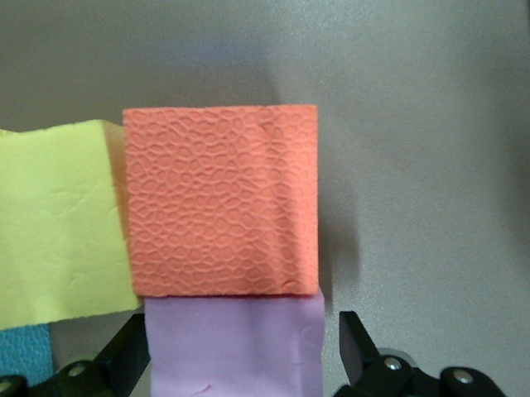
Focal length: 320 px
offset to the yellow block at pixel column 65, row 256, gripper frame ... Left by 0.056 m; up by 0.047 m; back by 0.053 m
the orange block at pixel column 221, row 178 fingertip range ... 0.093 m
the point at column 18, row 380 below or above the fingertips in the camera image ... Below
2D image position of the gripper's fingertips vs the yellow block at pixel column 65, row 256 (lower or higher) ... Lower
